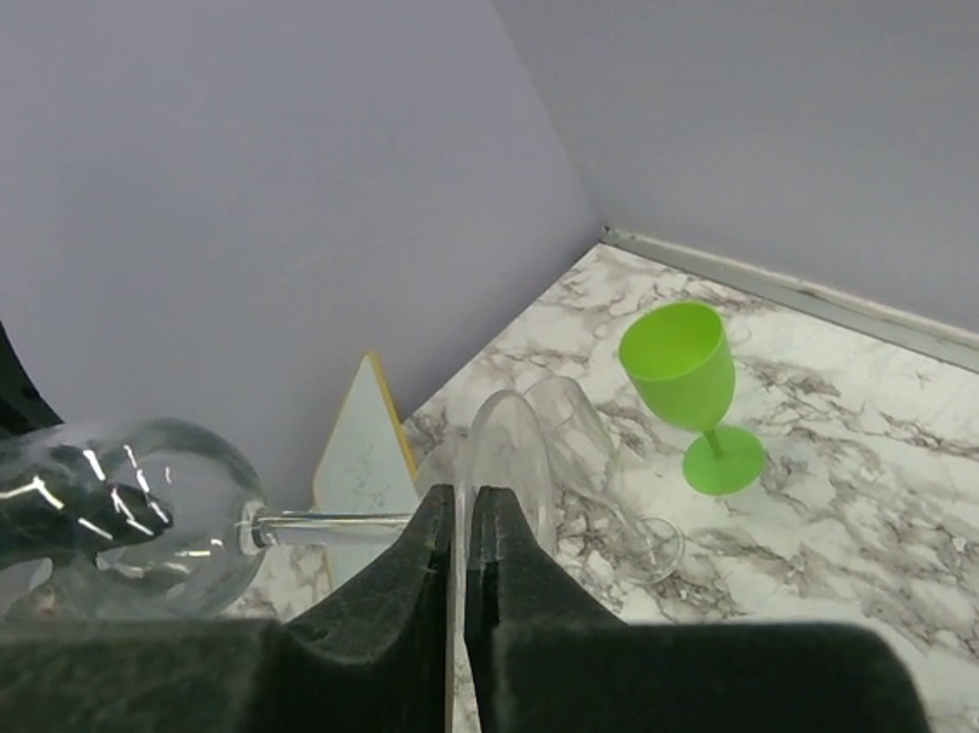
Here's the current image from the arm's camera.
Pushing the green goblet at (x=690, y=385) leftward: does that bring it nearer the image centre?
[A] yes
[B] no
A
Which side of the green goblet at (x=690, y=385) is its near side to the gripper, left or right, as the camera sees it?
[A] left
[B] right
A
